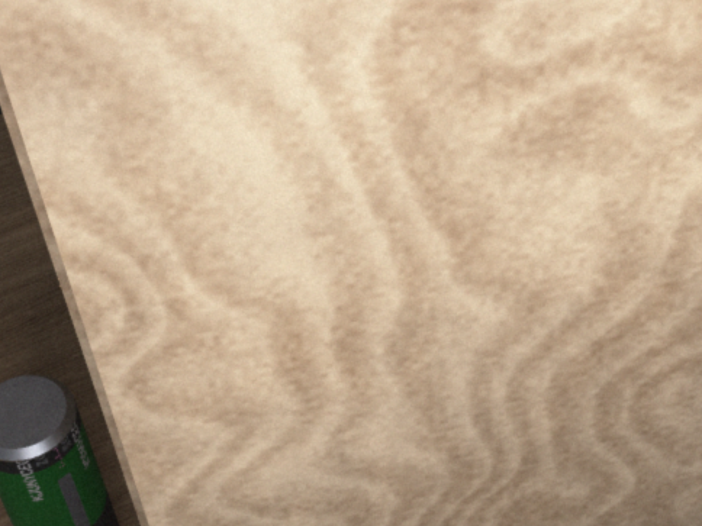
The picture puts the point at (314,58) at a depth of 285 mm.
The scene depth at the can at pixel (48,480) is 718 mm.
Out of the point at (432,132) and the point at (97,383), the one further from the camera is the point at (97,383).
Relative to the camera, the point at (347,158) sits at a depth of 306 mm.
